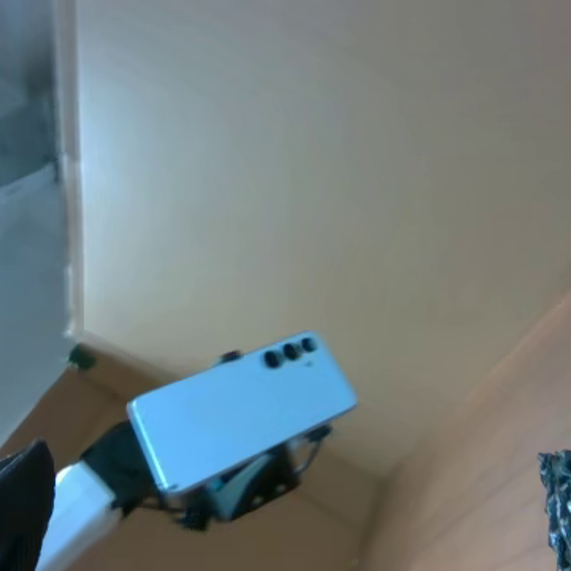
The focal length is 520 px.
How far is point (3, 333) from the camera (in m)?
2.592
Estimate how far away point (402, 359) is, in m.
0.877
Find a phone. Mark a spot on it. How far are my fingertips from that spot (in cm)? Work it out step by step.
Where the fingertips would meet: pixel (301, 473), depth ≈ 9.5 cm
Phone: pixel (238, 410), depth ≈ 35.0 cm
Forward = object depth - fingertip depth = 35.0 - 9.5 = 25.5 cm
Right of the fingertips ≈ -4.3 cm
Down from the fingertips ≈ 5.1 cm
Straight-line distance = √(forward² + right² + down²) = √(25.5² + (-4.3)² + 5.1²) = 26.4 cm
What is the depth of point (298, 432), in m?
0.350
